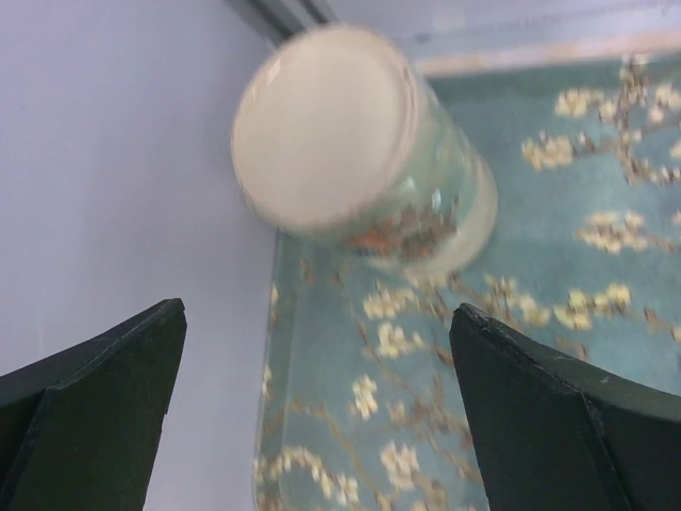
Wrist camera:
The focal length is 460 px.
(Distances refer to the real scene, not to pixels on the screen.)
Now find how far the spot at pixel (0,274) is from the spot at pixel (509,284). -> 237 mm
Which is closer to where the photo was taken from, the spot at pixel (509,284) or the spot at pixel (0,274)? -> the spot at pixel (0,274)
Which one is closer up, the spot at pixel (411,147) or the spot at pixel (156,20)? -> the spot at pixel (411,147)
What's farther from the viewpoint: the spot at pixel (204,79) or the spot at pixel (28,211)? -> the spot at pixel (204,79)
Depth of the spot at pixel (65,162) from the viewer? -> 166 mm
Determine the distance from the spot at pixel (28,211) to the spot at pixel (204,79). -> 118 mm
